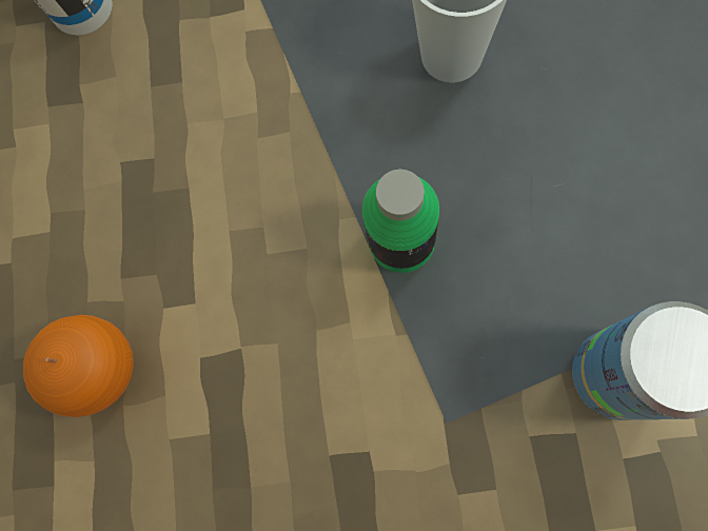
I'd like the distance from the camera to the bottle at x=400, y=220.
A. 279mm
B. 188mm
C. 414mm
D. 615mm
C
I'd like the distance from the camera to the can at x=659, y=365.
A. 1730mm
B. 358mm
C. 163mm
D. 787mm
B
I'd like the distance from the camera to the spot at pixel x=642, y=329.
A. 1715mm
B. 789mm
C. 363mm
C
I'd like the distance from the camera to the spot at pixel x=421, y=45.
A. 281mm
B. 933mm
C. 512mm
C
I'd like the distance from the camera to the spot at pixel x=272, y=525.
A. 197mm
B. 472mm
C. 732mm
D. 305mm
B
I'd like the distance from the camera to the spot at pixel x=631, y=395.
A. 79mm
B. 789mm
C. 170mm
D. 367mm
D
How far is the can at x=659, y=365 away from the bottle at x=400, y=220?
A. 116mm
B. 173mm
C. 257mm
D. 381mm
B
